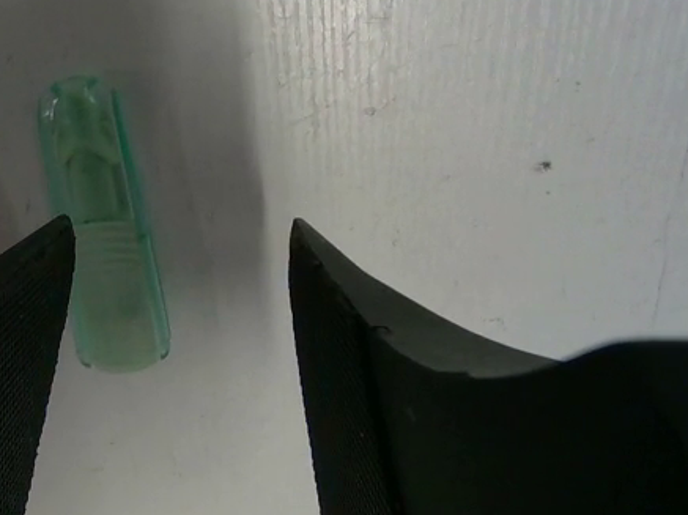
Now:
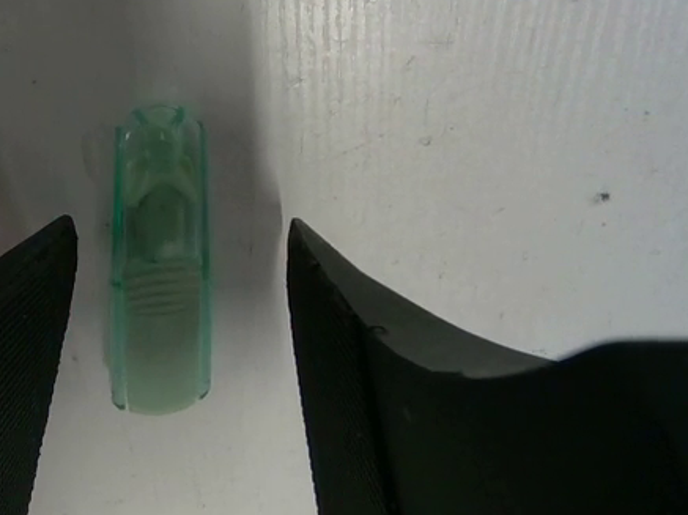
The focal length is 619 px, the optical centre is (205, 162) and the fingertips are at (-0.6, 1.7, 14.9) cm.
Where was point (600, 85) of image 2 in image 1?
[531, 57]
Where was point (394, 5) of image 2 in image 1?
out of view
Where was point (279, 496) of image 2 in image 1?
[253, 465]
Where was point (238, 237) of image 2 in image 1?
[198, 204]
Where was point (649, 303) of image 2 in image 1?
[599, 272]
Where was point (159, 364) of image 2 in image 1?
[117, 322]
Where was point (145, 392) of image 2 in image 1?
[107, 350]
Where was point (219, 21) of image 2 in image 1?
out of view
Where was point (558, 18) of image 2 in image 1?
out of view
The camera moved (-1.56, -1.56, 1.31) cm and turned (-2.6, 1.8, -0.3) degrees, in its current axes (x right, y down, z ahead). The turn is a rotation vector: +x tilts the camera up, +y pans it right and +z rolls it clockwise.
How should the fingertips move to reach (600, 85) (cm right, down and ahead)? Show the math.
In image 1: (531, 57)
Lens distortion: small
Corrected for the turn = (531, 57) rotated by (2.6, -1.8, 0.3) degrees = (510, 31)
Shift in x = 510 − 600 = -90 px
Pixels from centre = 510 − 205 = 305 px
Depth = (focal length × move right − pixels from centre × move ahead) ÷ shift = (619 × (-1.56) − 305 × 1.31) ÷ (-90) = (-965.64 − 399.55) ÷ (-90) = -1365.19 ÷ (-90) = 15.2 cm
Right of the camera = (x − centre x) × depth ÷ focal length = (600 − 205) × 15.2 ÷ 619 = 9.7 cm
Down from the camera = (y − centre y) × depth ÷ focal length = (85 − 162) × 15.2 ÷ 619 = -1.9 cm
From the fingertips = (right, down, depth) − fingertips = (9.7, -1.9, 15.2) − (-0.6, 1.7, 14.9) = (10.3, -3.6, 0.3) cm
Between the fingers? no
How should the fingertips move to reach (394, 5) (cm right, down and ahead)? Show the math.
In image 1: out of view, so can't triangulate
Depth ≈ 13.7 cm
Right of the camera = (x − centre x) × depth ÷ focal length = (394 − 205) × 13.7 ÷ 619 = 4.2 cm
Down from the camera = (y − centre y) × depth ÷ focal length = (5 − 162) × 13.7 ÷ 619 = -3.5 cm
From the fingertips = (right, down, depth) − fingertips = (4.2, -3.5, 13.7) − (-0.6, 1.7, 14.9) = (4.8, -5.2, -1.2) cm
Between the fingers? no
